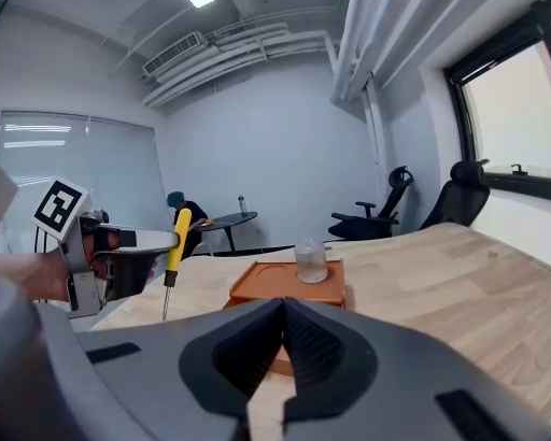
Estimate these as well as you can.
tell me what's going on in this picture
a gripper on the left holds a tool over a wooden table with a clear jar and an orange-brown tray, while someone sits by a small round table in the background.
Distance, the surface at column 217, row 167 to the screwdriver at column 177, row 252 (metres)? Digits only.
2.30
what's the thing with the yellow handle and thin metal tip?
it's a screwdriver.
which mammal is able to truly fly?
the bat
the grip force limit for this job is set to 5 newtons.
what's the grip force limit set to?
it's set to 5 newtons.
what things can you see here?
screwdriver, clear jar, orange-brown tray, wooden table, office chairs, grippers, person, window
